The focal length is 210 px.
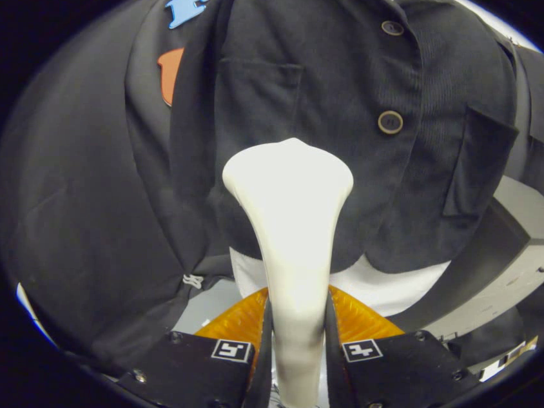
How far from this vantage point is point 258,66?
0.480 ft

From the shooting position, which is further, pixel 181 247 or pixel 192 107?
pixel 181 247

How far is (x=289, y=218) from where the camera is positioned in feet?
0.401

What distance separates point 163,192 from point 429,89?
3.089 ft

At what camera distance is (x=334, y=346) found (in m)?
0.065

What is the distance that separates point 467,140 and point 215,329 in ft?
0.943

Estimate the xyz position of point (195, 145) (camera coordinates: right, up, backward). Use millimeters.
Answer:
(-84, 71, -205)

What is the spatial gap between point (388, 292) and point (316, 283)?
0.756 feet

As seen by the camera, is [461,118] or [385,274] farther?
[385,274]

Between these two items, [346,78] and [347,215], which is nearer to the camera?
[346,78]

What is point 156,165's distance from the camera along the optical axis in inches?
29.62

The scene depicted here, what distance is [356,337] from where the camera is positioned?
0.069 m

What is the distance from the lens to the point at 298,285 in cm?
10.7

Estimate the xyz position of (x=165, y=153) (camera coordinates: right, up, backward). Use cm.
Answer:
(-43.3, 22.9, -73.0)

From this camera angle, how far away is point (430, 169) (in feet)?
0.536

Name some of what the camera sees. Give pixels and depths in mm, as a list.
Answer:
- dark jacket [335, 99]: 148 mm
- garment steamer [289, 228]: 120 mm
- white garment [393, 289]: 249 mm

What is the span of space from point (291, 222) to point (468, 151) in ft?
0.701

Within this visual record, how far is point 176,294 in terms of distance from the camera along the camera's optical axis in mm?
866
